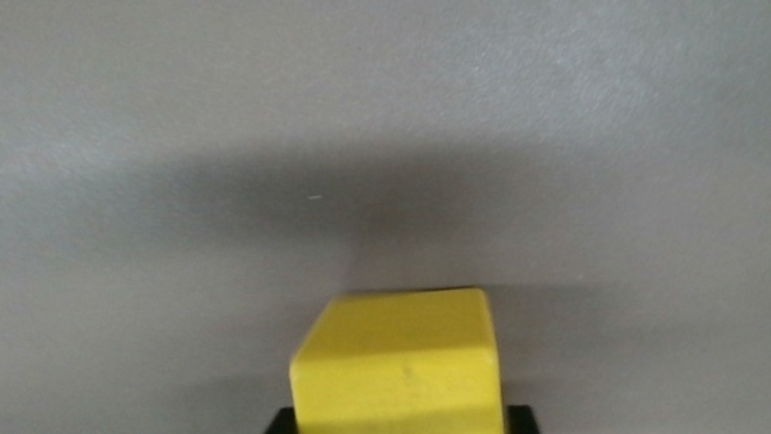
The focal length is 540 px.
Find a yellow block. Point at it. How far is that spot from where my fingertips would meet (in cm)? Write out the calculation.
Where the fingertips would meet: at (405, 430), depth ~ 16.4 cm
Yellow block: at (396, 371), depth ~ 13.0 cm
Forward = object depth - fingertip depth = 13.0 - 16.4 = -3.4 cm
Right of the fingertips ~ 0.0 cm
Down from the fingertips ~ -2.6 cm
Straight-line distance = sqrt(forward**2 + right**2 + down**2) = sqrt((-3.4)**2 + 0.0**2 + (-2.6)**2) = 4.3 cm
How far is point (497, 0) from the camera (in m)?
0.160
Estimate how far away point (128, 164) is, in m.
0.172
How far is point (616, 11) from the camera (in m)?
0.160
